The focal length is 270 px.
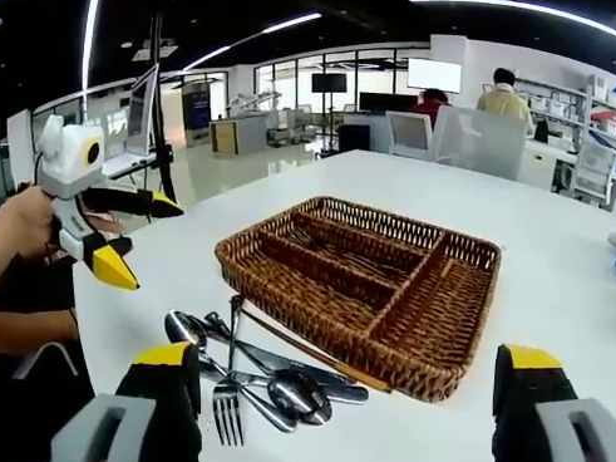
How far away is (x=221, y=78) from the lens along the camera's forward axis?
547.4 centimetres

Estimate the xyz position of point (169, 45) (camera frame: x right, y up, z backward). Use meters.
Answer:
(-2.913, 3.627, -3.816)

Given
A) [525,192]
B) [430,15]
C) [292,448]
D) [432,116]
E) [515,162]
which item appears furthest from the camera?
[430,15]

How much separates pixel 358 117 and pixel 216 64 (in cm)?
402.2

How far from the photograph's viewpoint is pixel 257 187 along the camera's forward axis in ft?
2.511

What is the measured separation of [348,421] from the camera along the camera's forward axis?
185mm

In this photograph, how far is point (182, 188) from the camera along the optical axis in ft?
10.985

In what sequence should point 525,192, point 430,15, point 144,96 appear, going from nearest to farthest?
point 144,96, point 525,192, point 430,15

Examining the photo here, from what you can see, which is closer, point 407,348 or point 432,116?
point 407,348

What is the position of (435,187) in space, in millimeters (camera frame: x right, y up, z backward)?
(369, 128, -702)

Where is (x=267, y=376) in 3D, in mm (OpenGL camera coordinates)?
(-44, -143, -234)

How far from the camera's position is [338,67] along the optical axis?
4.835 m

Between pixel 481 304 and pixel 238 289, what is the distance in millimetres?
319

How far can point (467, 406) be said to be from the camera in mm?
172

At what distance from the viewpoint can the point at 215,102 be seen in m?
5.587

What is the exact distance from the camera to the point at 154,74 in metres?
0.509

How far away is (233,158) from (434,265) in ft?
15.145

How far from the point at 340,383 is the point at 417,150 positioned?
2013 millimetres

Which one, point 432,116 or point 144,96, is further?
point 432,116

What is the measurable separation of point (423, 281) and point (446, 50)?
4998 mm

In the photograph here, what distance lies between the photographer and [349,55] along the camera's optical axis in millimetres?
4618

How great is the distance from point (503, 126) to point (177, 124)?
20.566ft
